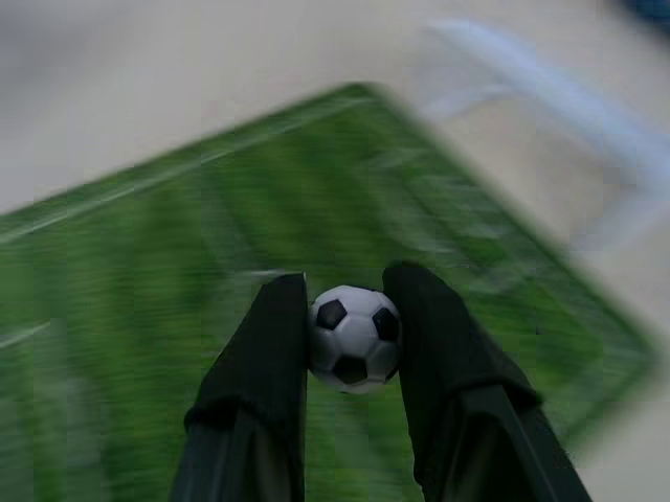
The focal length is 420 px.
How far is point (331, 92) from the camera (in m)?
0.24
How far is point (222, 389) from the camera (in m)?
0.06
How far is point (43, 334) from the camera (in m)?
0.16
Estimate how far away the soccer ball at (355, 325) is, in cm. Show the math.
Physical size ~ 2.1 cm
Edge pixels: (355, 288), (355, 392)
Apparent size = 392 - 288 = 104 px
Depth = focal length * physical size / apparent size = 420 * 2.1 / 104 = 8.5 cm
